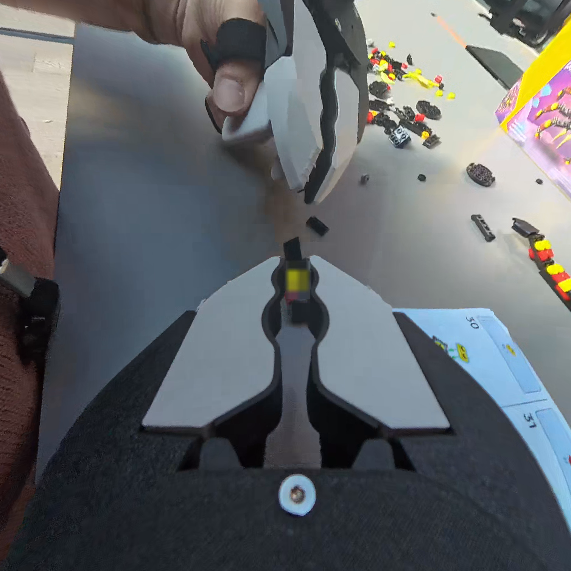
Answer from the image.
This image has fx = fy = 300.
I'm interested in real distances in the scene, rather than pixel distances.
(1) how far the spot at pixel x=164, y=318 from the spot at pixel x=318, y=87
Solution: ~143 millimeters
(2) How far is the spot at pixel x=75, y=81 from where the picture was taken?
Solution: ~250 millimeters
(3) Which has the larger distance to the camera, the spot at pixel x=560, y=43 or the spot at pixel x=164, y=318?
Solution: the spot at pixel x=560, y=43
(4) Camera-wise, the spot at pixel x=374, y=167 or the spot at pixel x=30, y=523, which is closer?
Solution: the spot at pixel x=30, y=523
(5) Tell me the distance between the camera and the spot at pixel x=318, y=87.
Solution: ~146 millimeters
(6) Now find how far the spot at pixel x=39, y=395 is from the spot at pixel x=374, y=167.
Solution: ~290 millimeters
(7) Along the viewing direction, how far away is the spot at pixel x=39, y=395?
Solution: ~144 millimeters
